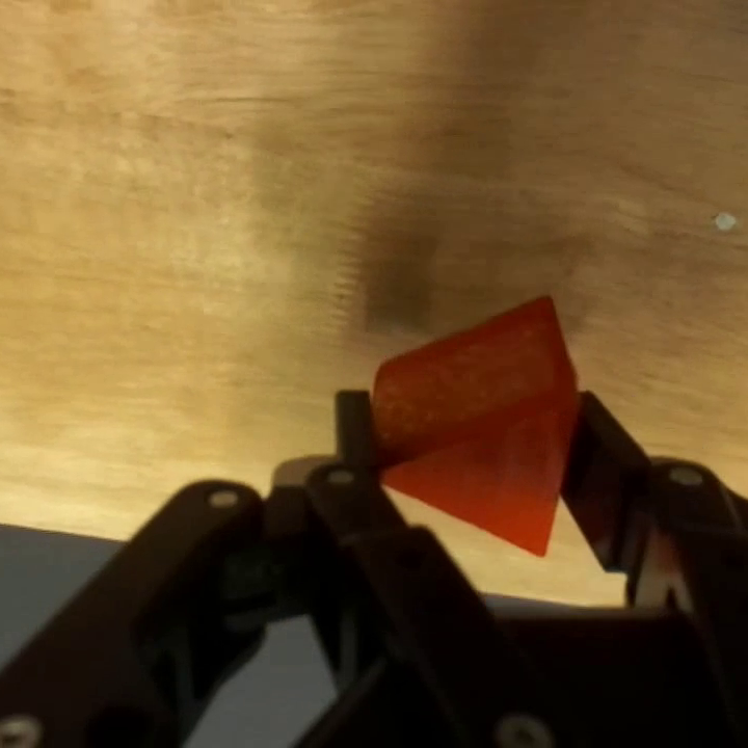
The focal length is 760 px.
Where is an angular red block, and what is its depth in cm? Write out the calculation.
Position in the image: (473, 393)
Opposite edges: (373, 390), (571, 432)
Size in pixels = sqrt((571 - 373)^2 + (432 - 390)^2) = 202 px
Actual size: about 4.1 cm
Distance = focal length * actual size / size in pixels = 760 * 4.1 / 202 = 15.4 cm
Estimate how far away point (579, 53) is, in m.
0.164
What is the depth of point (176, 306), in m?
0.206
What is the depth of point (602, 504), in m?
0.143
